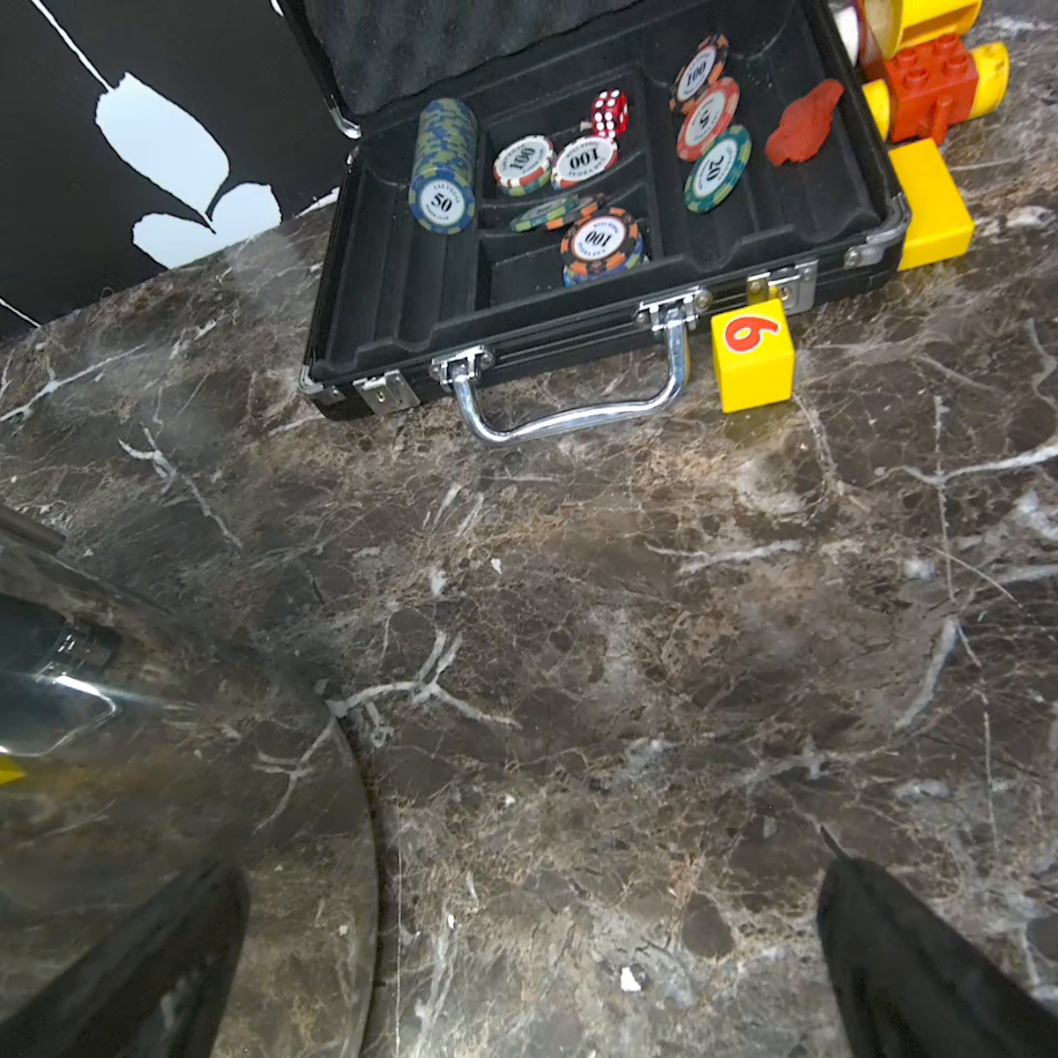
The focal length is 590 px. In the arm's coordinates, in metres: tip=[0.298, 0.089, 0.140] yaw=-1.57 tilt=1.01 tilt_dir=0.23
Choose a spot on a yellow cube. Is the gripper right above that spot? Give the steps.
Yellow cube: at (752, 353)
Where the gripper would land: (657, 888)
Error right in the picture ≈ 0.060 m
Error up in the picture ≈ 0.171 m
Picture right, in the arm's axes = (cos(yaw), sin(yaw)) = (cos(-1.57), sin(-1.57)) = (0.001, -1.000)
Picture up, in the arm's axes = (-sin(yaw), cos(yaw)) = (1.000, 0.001)
Move = error right × picture right + error up × picture up = 0.060 × (0.001, -1.000) + 0.171 × (1.000, 0.001) = (0.171, -0.060) m
New position = tip + move = (0.298, 0.089) + (0.171, -0.060) = (0.469, 0.029) m
Length of the move = √(0.171² + (-0.060)²) = 0.181 m
Lined up (within 0.02 m)? 0.181 ≥ 0.02, so no
